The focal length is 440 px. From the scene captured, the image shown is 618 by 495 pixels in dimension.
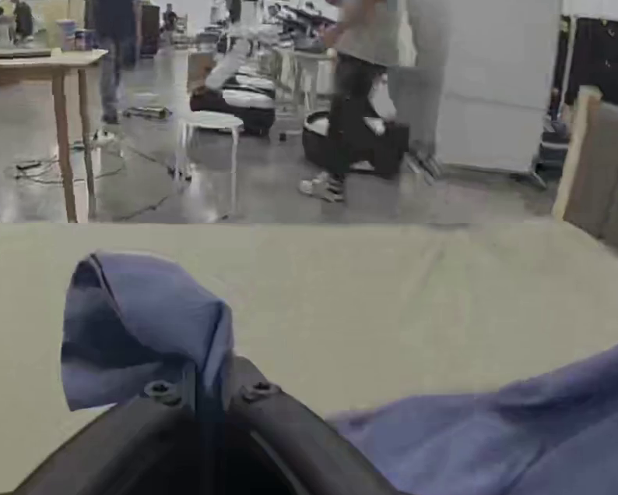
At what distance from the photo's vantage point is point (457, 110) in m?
3.004

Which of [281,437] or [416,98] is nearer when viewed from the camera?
[281,437]

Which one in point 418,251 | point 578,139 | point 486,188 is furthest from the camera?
point 486,188

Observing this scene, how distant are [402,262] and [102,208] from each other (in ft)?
5.108

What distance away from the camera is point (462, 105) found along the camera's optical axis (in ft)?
9.821

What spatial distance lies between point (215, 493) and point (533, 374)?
0.623 m

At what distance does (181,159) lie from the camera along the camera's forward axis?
2.645 m

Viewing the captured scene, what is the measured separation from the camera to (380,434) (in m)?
0.465

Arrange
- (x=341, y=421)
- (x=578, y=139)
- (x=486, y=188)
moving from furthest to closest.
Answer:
1. (x=486, y=188)
2. (x=578, y=139)
3. (x=341, y=421)

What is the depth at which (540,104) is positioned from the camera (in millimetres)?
3064

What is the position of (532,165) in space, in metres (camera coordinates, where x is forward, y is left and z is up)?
(3.299, -1.823, 0.574)

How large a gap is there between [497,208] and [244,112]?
1.999 m

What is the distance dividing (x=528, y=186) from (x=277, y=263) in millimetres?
3038

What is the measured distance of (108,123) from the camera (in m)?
3.361

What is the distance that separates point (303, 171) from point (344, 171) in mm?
282

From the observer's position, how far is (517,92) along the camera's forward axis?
9.845 feet

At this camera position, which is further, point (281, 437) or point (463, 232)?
point (463, 232)

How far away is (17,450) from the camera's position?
34.8 centimetres

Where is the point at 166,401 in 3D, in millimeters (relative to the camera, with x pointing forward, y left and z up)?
(93, 30, -36)

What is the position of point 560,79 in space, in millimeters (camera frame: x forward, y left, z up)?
(3932, -2664, 1547)

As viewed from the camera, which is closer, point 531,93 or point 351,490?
point 351,490

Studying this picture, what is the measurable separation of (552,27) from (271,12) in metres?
2.175

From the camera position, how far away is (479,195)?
2861mm
